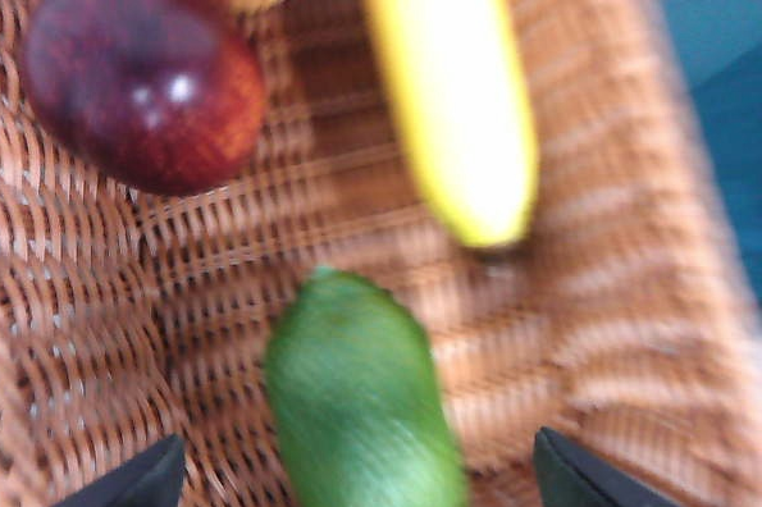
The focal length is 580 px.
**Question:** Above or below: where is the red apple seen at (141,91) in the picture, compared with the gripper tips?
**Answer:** above

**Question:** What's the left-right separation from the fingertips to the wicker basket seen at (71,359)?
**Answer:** 82 mm to the left

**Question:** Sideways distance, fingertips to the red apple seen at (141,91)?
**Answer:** 56 mm to the left

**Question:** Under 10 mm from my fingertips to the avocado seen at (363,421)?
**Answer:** no

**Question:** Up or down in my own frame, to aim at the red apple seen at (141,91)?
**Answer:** up

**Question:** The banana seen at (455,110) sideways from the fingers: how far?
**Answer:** 26 mm to the right

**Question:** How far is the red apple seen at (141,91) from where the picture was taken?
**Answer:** about 147 mm

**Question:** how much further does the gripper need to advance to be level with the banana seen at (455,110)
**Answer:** about 71 mm

